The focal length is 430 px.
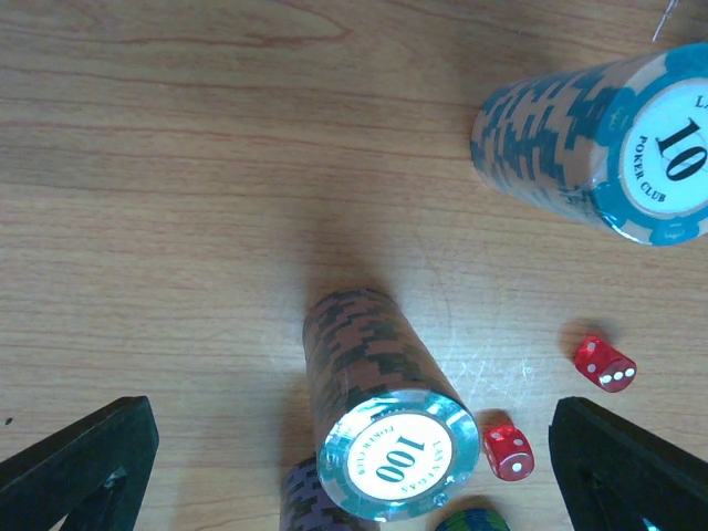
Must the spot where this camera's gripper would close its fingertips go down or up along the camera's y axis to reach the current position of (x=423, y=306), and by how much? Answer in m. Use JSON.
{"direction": "up", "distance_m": 0.019}

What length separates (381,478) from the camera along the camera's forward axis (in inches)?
4.08

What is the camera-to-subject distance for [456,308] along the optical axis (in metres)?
0.17

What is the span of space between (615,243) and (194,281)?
16.0 centimetres

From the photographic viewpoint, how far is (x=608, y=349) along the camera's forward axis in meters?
0.17

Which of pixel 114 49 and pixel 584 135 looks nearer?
pixel 584 135

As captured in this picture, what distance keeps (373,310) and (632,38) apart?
126mm

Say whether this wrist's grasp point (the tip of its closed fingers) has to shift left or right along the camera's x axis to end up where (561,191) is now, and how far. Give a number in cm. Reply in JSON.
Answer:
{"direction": "right", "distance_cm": 4.8}

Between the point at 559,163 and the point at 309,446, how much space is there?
144 mm

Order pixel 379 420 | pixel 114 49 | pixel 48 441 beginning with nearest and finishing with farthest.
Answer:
pixel 48 441
pixel 379 420
pixel 114 49

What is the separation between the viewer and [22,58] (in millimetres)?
127

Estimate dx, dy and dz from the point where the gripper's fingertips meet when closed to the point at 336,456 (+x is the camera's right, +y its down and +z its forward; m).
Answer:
(-0.004, 0.009, 0.005)

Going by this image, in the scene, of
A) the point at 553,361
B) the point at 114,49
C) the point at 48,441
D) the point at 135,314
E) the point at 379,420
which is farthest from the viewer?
the point at 553,361

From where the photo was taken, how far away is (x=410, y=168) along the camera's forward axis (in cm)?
15.0

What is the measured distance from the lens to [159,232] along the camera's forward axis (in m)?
0.15

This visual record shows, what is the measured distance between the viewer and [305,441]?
0.18 metres

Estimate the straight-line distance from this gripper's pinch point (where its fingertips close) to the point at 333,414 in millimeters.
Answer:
7

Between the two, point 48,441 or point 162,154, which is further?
point 162,154

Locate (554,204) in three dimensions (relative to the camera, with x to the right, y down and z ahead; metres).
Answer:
(0.051, -0.016, 0.107)

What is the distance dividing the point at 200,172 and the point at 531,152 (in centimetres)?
10.1

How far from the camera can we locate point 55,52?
12.7 cm

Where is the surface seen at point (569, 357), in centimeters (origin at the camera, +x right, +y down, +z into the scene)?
(9.2, 3.8, 18.1)

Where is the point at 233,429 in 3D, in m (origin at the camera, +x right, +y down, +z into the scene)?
(-0.047, 0.065, 0.173)

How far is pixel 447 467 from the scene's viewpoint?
0.346 feet

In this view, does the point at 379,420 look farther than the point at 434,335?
No

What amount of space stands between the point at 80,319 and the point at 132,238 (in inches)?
1.44

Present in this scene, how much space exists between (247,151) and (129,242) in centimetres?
5.1
